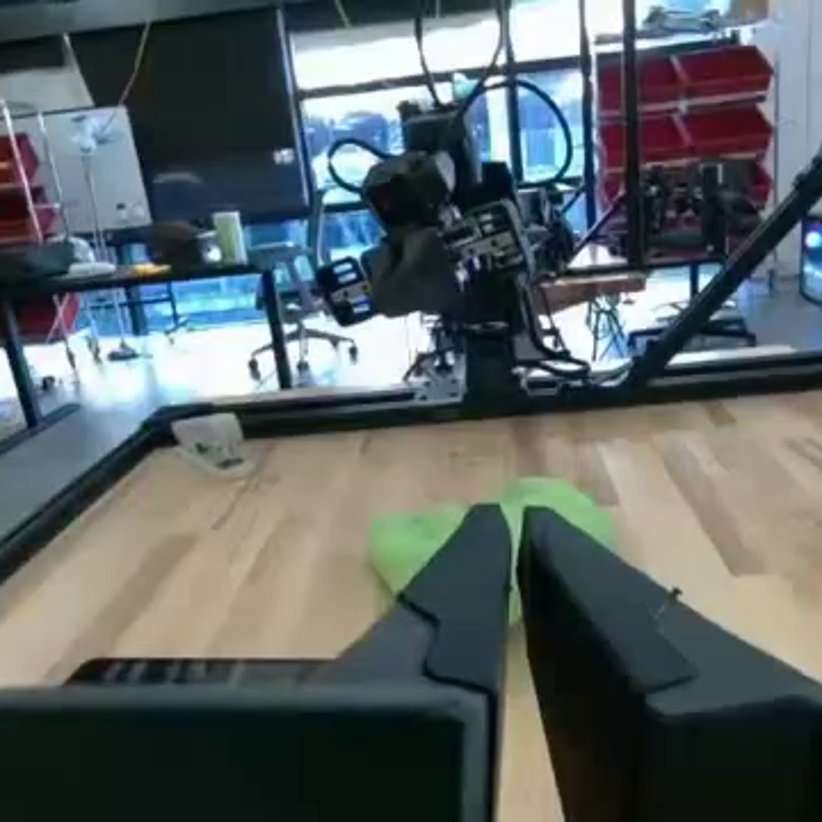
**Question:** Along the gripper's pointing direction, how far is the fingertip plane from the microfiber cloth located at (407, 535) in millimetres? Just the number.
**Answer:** 326

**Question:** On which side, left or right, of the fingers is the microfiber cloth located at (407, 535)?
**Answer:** left

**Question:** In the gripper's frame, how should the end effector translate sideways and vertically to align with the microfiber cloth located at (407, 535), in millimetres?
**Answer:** 39 to the left / 178 down

